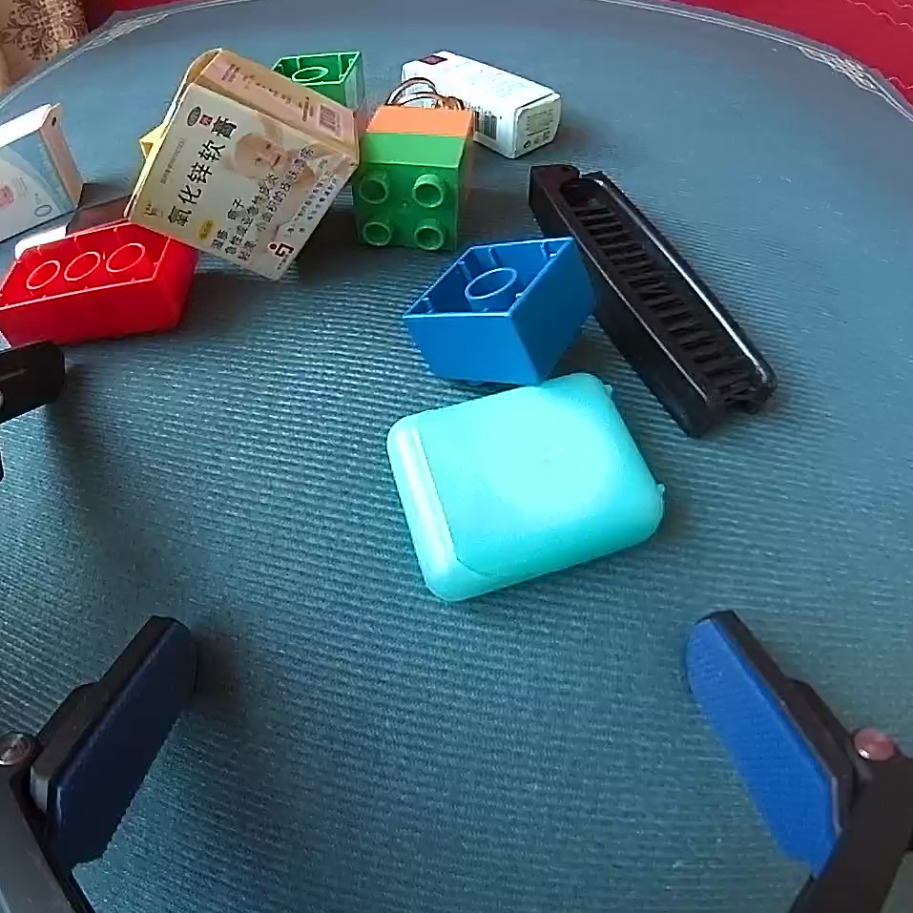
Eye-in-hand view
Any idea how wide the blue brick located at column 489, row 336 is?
4.3 cm.
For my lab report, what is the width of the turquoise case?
4.7 cm.
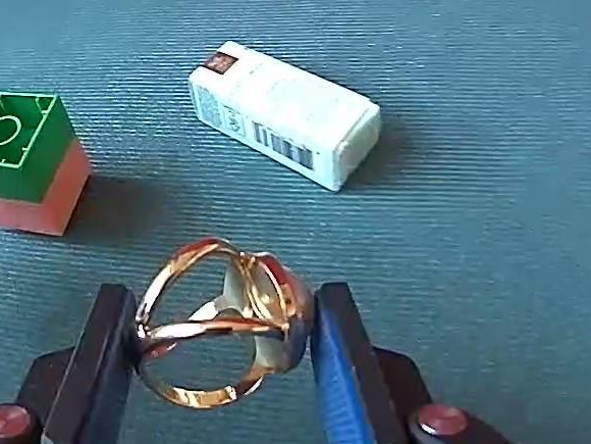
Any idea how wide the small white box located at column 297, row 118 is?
3.1 cm.
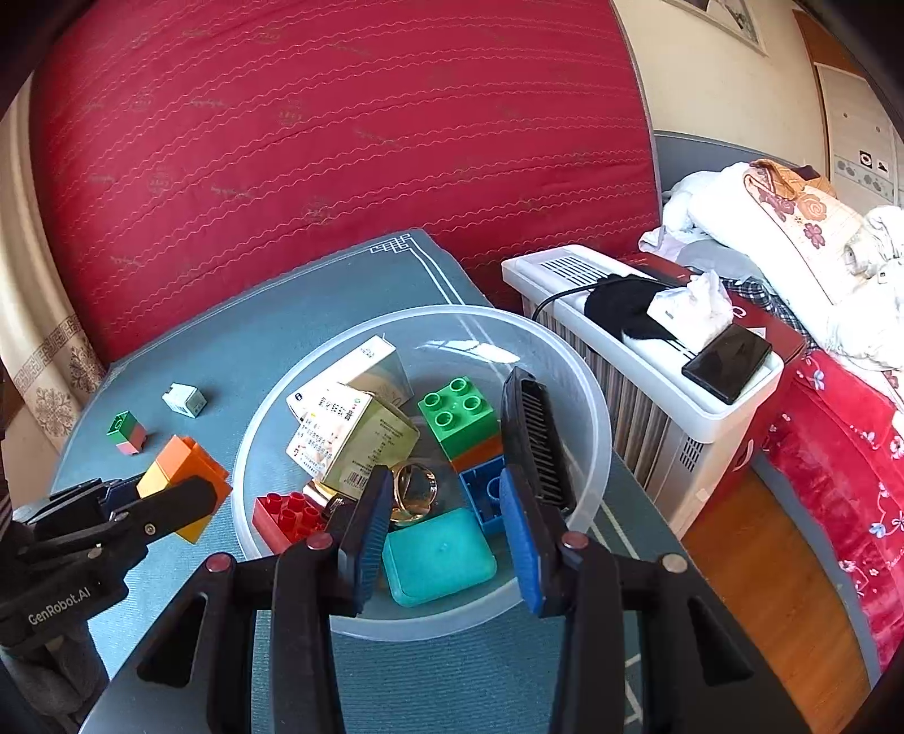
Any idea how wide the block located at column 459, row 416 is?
3.0 cm.
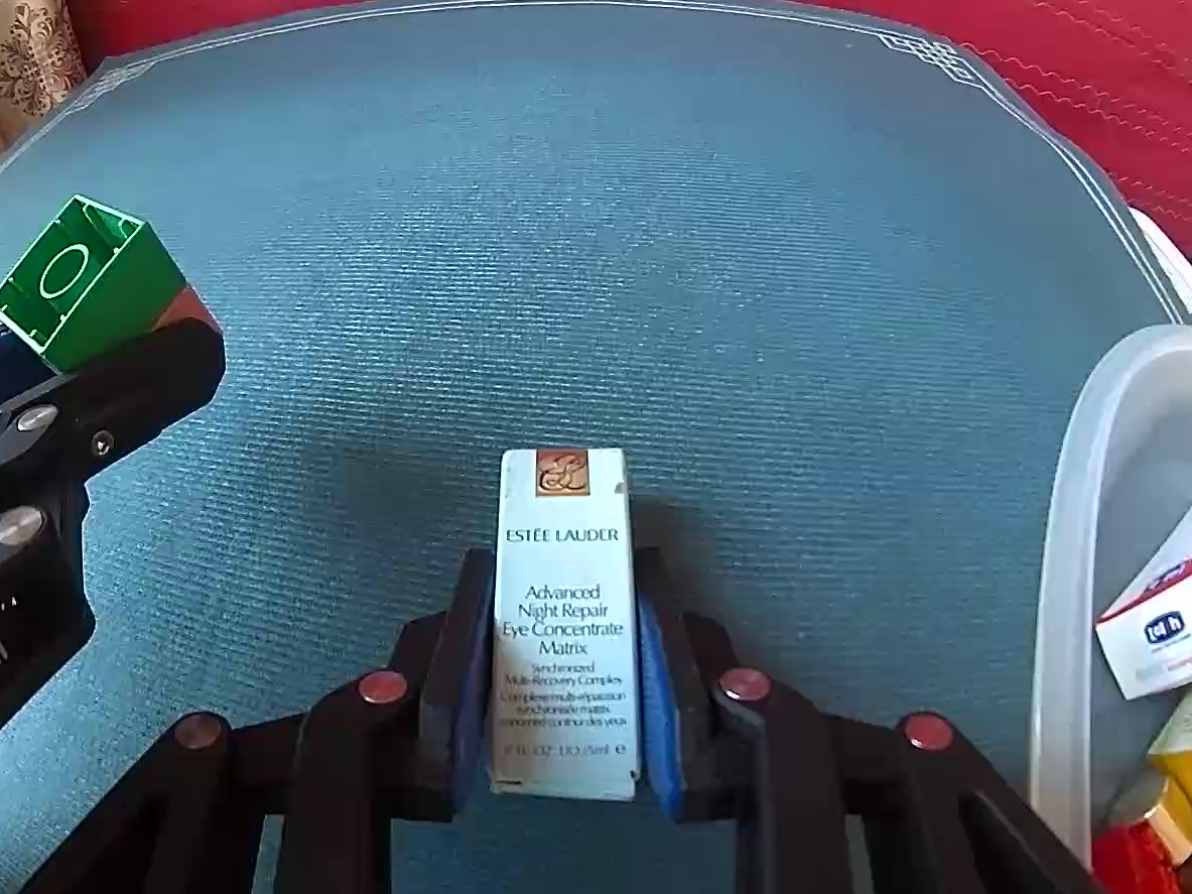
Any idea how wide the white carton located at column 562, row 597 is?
2.3 cm.
